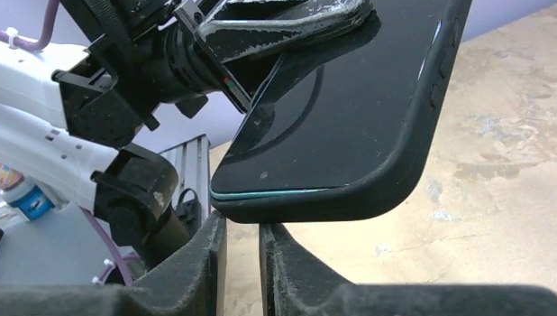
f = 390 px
Seen from the camera, the point at (x=125, y=139) lies at a depth of 32.6cm.
From where the picture was taken, the point at (x=39, y=44) is about 31.3cm away.
The distance from the camera to the point at (x=483, y=271) comes out to 33.4cm.
In this photo, of the point at (x=272, y=78) and the point at (x=74, y=186), the more distant one is the point at (x=74, y=186).
The real-world distance between the point at (x=483, y=271) and the point at (x=125, y=139) is approximately 32.1cm.
